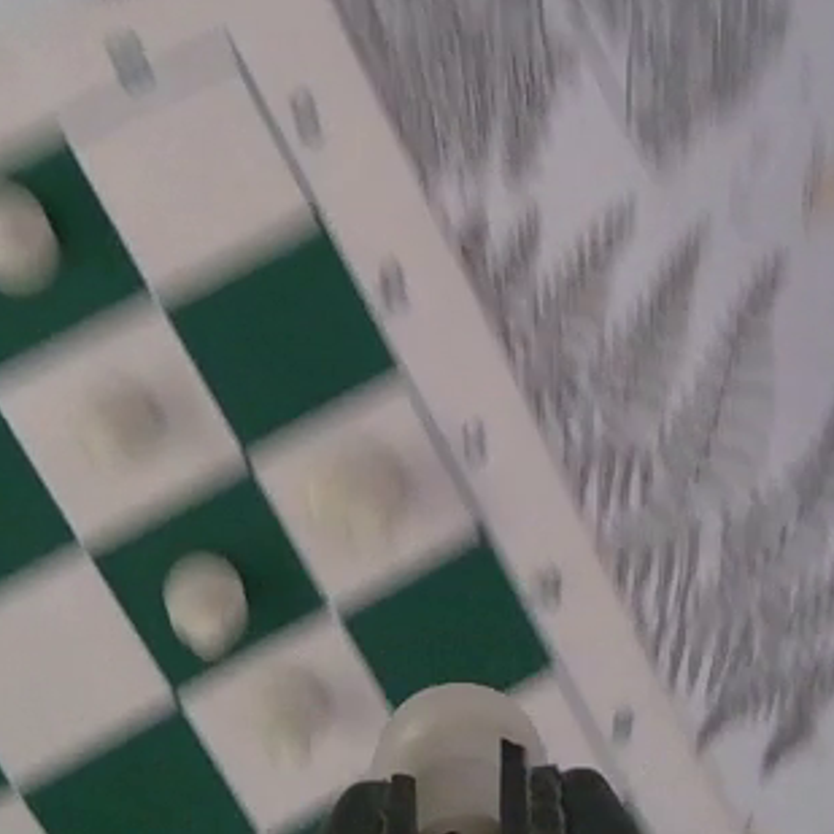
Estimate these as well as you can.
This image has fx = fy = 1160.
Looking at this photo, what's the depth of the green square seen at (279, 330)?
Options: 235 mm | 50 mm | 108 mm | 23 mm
235 mm

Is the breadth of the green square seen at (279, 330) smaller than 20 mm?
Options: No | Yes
No

